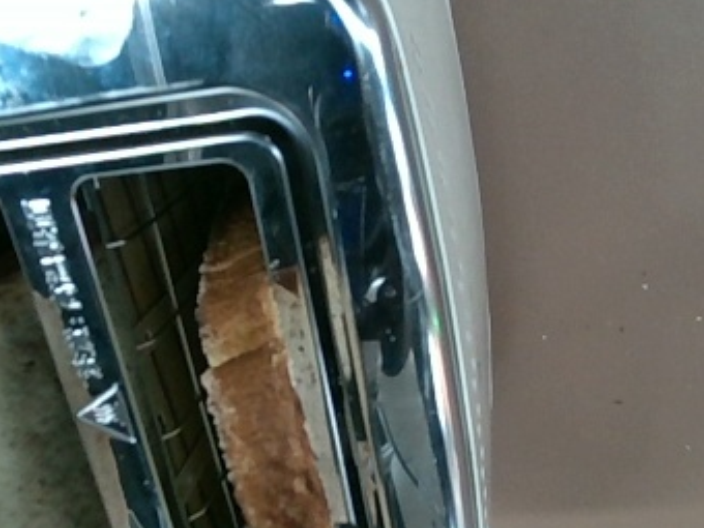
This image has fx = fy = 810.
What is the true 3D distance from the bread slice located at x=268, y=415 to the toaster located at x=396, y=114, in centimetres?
5.8 centimetres
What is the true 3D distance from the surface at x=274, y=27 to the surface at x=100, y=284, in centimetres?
6.5 centimetres
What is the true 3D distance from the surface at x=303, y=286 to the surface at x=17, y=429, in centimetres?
7.9 centimetres
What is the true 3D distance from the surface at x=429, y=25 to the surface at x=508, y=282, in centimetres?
15.1 centimetres
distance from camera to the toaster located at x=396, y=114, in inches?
5.7 inches
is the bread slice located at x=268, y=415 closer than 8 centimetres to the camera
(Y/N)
N
